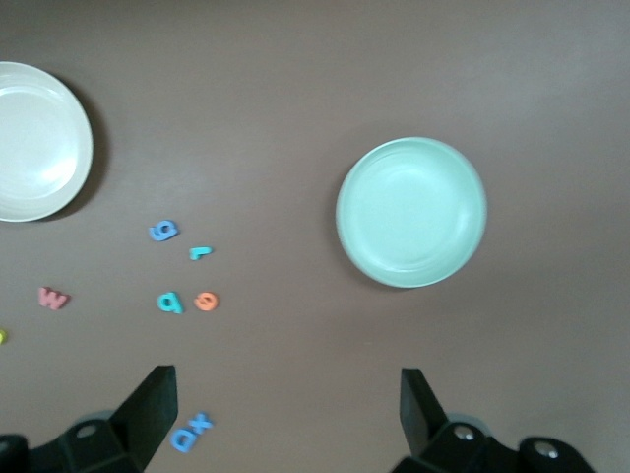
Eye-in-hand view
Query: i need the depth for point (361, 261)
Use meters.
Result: 0.516 meters
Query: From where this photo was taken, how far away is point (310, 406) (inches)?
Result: 21.7 inches
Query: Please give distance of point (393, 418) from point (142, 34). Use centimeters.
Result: 63.9 centimeters
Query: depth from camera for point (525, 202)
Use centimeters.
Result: 53.9 centimeters
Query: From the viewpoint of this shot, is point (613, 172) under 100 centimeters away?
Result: yes
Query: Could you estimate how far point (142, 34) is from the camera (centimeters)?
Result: 50.2 centimeters
